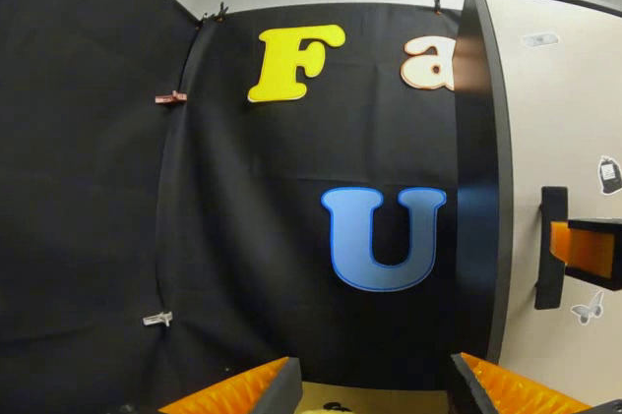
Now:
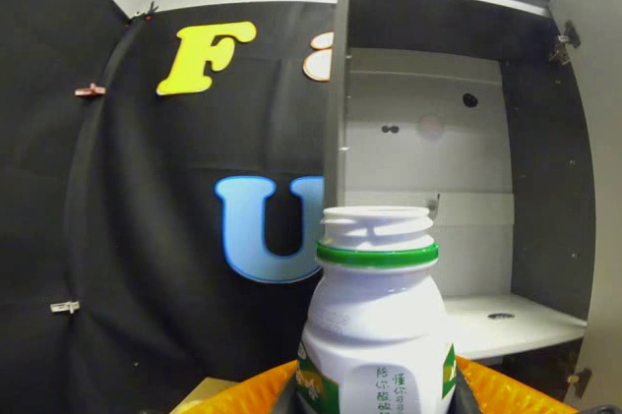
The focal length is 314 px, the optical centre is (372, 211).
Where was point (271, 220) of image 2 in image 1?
[378, 231]
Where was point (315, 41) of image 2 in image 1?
[409, 46]
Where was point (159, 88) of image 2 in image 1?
[250, 96]
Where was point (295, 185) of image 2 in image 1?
[403, 196]
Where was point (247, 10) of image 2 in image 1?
[330, 12]
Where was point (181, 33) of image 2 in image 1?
[264, 37]
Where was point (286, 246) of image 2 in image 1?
[394, 256]
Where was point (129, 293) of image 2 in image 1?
[225, 302]
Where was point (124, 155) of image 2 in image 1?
[215, 164]
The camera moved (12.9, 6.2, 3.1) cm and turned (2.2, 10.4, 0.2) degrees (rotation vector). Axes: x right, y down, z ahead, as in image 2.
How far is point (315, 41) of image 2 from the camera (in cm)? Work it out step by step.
Match in image 1: (409, 46)
Lens distortion: too large to triangulate
Depth by eye ≈ 83.2 cm
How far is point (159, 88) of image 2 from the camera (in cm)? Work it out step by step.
Match in image 1: (250, 96)
Lens distortion: too large to triangulate
Depth by eye ≈ 71.3 cm
